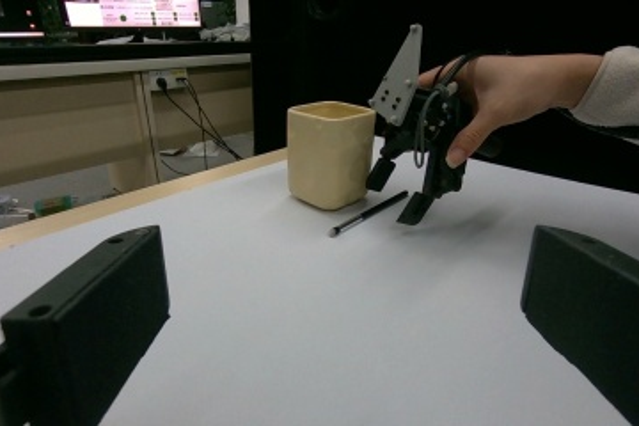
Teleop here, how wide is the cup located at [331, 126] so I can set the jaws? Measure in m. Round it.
About 0.10 m

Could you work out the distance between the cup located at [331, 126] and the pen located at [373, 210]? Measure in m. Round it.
About 0.11 m

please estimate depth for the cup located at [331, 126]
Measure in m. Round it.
About 0.42 m

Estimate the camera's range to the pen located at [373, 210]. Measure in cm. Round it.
About 46 cm

